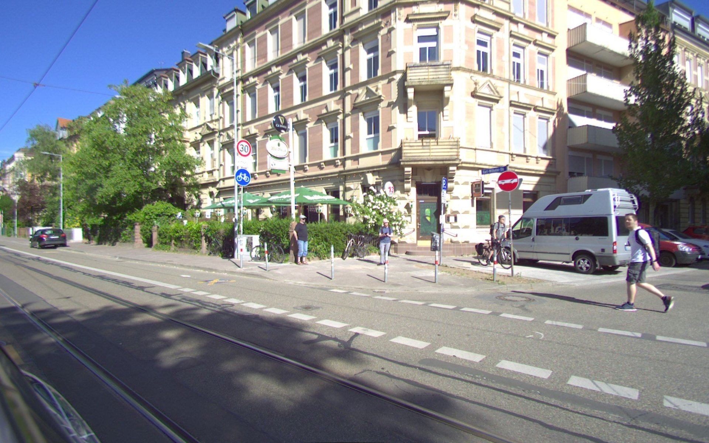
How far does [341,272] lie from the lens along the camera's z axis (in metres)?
11.8

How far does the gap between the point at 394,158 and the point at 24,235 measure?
59.6m

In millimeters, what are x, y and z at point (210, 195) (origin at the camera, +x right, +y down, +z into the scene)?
(-11423, -1961, 30435)

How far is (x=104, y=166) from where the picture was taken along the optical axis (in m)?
24.1

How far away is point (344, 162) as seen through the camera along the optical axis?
65.9ft

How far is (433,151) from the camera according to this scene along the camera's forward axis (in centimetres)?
1660

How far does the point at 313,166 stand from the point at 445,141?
845cm

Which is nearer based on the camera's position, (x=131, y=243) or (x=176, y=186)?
(x=131, y=243)

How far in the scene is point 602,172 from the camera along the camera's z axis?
75.8 feet

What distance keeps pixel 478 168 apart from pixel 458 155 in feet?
6.04

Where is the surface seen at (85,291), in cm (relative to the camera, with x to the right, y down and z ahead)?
(-651, 170, 910)

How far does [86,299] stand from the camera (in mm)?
7926

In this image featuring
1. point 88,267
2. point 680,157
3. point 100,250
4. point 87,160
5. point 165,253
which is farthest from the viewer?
point 100,250

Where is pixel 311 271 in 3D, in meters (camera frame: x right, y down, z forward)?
(-1.26, 1.65, 12.22)

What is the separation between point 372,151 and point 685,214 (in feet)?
85.7

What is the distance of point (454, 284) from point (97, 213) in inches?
1094

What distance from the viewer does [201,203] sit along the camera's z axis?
101 ft

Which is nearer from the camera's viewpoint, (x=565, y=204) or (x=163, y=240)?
(x=565, y=204)

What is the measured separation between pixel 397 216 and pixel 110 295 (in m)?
11.5

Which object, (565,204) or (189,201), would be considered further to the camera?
(189,201)

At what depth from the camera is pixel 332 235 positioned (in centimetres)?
1510

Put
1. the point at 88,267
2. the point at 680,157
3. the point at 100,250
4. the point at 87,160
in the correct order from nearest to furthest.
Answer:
the point at 88,267 → the point at 680,157 → the point at 87,160 → the point at 100,250

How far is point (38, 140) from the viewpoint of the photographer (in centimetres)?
4315
